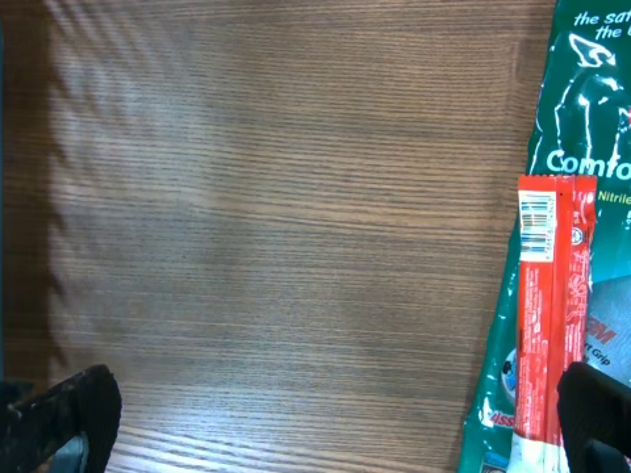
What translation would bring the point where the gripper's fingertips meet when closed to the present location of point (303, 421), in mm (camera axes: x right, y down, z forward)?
(-11, 65, 133)

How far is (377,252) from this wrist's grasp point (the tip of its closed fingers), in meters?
0.127

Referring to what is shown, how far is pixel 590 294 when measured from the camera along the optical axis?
18.5cm

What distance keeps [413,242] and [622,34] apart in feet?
0.426

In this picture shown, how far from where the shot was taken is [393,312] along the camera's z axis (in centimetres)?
21.7

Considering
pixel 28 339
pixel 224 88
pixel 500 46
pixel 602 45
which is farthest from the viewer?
pixel 28 339

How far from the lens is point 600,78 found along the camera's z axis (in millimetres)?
180

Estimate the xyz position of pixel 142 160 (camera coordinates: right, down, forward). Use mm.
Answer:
(-92, -40, 233)

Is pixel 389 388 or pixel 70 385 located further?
pixel 389 388

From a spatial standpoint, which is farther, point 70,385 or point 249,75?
point 249,75

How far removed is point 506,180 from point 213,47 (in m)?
0.164

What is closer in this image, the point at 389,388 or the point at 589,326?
the point at 589,326

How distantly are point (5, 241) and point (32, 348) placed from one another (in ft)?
0.205

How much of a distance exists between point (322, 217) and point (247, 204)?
0.131 ft

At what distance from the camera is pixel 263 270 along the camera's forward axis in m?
0.226

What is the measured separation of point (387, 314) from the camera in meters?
0.218

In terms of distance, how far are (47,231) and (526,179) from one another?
0.826 feet

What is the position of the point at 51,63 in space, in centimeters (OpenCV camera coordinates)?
(-14.2, -9.3, 23.8)

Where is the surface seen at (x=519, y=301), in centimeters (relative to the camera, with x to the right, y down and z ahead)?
(9.4, 3.0, 19.1)

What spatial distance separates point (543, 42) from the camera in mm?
199

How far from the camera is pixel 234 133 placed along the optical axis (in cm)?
22.5

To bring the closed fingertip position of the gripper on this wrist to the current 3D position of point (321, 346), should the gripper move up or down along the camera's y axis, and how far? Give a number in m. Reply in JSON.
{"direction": "down", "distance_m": 0.024}

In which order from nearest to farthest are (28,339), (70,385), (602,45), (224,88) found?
1. (70,385)
2. (602,45)
3. (224,88)
4. (28,339)

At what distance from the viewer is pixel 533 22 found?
19.9 cm

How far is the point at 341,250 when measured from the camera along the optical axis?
0.220m

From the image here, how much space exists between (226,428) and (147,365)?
0.182 feet

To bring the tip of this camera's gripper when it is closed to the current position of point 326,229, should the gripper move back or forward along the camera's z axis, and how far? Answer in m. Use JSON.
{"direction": "forward", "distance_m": 0.125}
